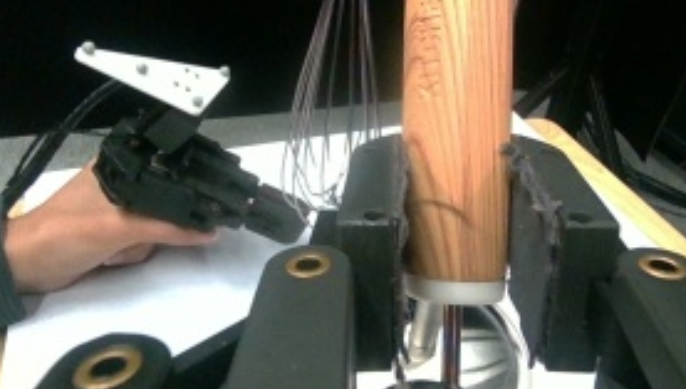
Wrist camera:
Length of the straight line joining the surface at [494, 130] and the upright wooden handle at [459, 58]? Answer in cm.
1.5 centimeters
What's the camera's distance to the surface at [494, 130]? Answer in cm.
9.8 centimeters
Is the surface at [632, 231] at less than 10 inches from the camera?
No
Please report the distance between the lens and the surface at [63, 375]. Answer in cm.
6.1 centimeters
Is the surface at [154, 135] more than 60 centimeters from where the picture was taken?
No
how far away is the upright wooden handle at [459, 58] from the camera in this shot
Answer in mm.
98 millimeters
